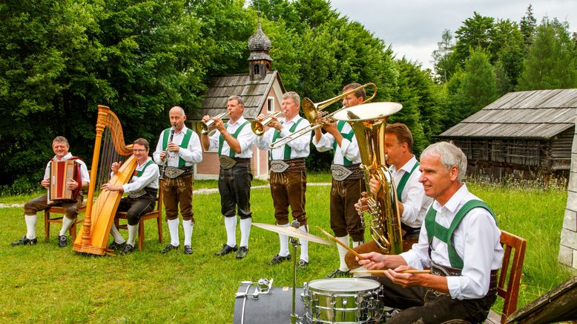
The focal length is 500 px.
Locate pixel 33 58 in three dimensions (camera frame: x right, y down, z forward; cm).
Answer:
(-797, -324, 1571)

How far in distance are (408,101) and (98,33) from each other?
71.7 ft

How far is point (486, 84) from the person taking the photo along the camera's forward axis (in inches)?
1709

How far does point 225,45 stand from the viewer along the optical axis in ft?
82.9

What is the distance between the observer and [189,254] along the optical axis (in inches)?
294

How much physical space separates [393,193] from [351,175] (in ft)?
6.58

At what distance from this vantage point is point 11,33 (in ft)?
50.9

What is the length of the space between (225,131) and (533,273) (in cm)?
402

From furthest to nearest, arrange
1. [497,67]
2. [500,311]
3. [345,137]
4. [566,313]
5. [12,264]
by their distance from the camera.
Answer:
[497,67] → [12,264] → [345,137] → [500,311] → [566,313]

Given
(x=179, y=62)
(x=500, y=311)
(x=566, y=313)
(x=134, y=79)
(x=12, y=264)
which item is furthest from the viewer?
(x=179, y=62)

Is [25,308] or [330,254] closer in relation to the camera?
[25,308]

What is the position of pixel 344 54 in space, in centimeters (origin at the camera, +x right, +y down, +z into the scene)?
(324, -621, 2909)

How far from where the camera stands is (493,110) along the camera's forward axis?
31.0 meters

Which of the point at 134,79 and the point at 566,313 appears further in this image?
the point at 134,79

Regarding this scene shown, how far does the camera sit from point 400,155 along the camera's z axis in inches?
170

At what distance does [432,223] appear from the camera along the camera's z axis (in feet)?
10.9

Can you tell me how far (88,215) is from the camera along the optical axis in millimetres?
7355

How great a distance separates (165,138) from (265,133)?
1.59m

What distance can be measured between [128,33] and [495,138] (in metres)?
20.5

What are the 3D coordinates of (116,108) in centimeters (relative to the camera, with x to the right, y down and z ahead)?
(-634, -199, 1855)

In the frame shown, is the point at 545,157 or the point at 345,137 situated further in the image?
the point at 545,157

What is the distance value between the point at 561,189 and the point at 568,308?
40.9ft

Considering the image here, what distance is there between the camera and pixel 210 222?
10086mm
